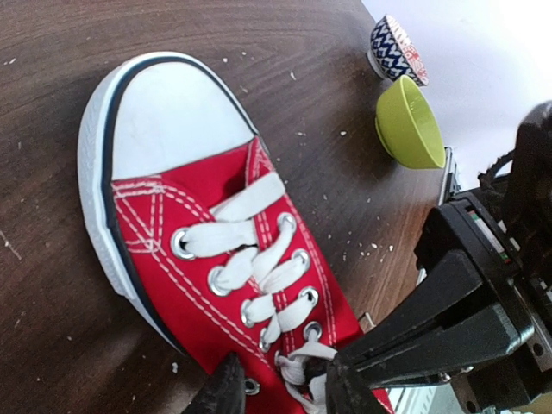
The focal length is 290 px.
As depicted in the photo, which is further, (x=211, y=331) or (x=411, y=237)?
(x=411, y=237)

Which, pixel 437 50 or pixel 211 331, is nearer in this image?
pixel 211 331

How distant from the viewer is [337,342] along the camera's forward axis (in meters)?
0.118

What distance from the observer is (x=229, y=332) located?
8.7 centimetres

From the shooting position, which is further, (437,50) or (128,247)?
(437,50)

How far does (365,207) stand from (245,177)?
161 mm

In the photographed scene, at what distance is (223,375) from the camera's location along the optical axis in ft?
0.245

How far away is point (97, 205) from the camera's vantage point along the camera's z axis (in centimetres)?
7.7

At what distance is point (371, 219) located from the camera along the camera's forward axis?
0.252 m

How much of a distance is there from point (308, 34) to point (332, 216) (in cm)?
19.4

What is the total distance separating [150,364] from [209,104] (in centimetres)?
10.9

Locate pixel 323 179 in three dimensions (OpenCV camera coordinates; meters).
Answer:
(0.029, -0.027, 0.214)

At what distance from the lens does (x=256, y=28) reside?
8.00 inches

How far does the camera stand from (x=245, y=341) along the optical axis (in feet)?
0.294

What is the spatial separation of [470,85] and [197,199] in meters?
0.634

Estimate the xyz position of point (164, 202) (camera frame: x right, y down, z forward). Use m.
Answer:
(-0.036, -0.004, 0.083)

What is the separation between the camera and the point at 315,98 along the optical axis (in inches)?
9.23
